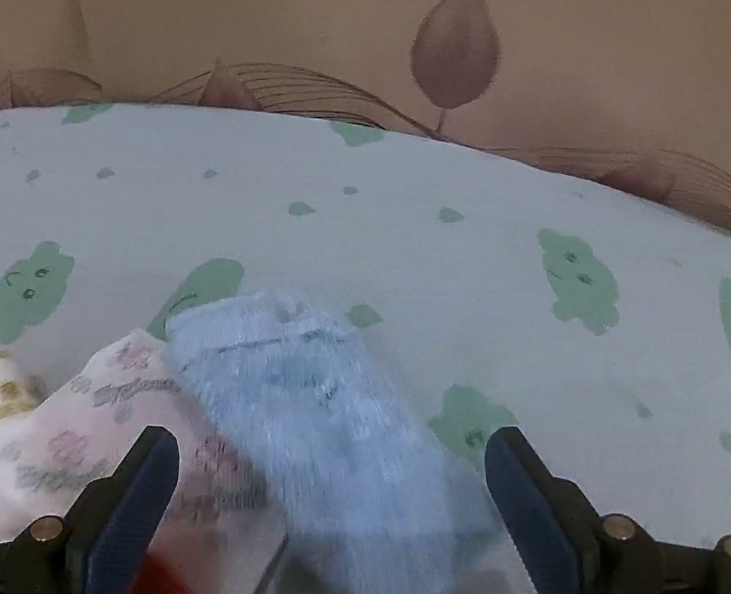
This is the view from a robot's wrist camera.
The floral white sock at (108, 439) sits 13.2 cm from the camera.
In this image, the depth of the blue sock at (326, 439) is roughly 12.5 cm.
In this image, the depth of point (585, 479) is roughly 15.2 cm.
The distance between the lens and point (405, 425) is 13.2 cm.
The depth of point (196, 26) is 24.7 cm.
Measured from the camera, point (221, 235) is 21.8 cm away.
In the real scene, the blue sock at (326, 439) and the floral white sock at (108, 439) are separated by 7.5 cm, point to point.
